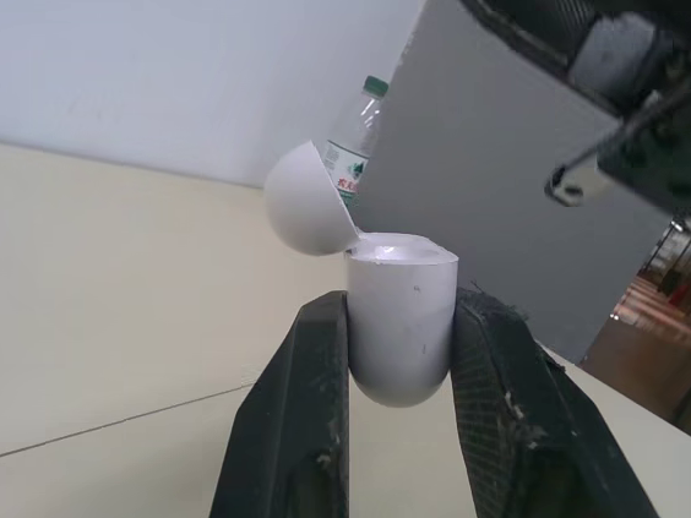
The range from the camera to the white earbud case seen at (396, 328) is eight centimetres.
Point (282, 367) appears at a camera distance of seven centimetres.
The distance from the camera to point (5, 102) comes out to forty-eight centimetres.
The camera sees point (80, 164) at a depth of fifty-three centimetres.
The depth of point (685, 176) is eleven centimetres.
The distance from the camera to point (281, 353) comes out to eight centimetres.
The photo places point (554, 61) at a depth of twelve centimetres.
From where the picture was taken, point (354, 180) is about sixty-four centimetres away.
